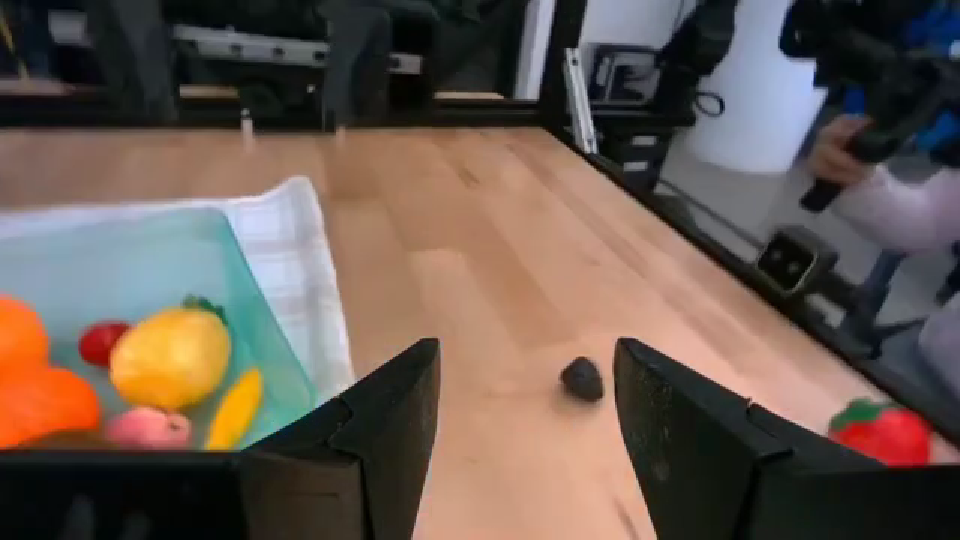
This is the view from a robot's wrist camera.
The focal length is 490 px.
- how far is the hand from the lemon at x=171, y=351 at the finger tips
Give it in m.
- I estimate 0.196 m.
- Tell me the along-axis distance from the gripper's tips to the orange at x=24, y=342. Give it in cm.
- 10.7 cm from the fingertips.
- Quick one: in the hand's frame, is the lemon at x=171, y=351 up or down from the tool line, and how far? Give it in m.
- The gripper should go 0.056 m down.
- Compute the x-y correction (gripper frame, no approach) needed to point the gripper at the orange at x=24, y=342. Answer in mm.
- Shift 230 mm left and 53 mm down.
